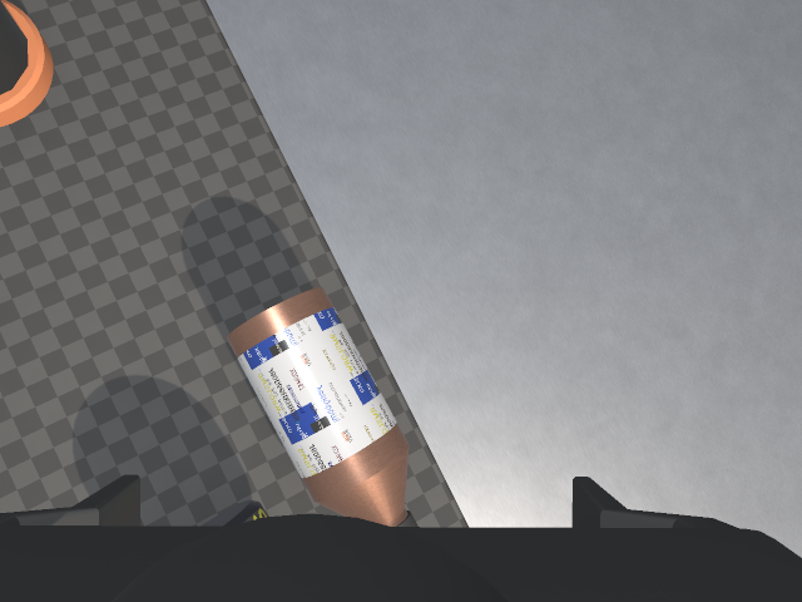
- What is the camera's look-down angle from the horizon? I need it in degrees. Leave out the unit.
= 75
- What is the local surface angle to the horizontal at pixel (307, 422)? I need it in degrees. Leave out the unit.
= 28
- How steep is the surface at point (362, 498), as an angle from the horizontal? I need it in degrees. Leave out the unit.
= 38
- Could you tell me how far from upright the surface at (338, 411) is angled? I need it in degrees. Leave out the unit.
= 86
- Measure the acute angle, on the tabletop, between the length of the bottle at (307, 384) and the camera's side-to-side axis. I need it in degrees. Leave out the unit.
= 60
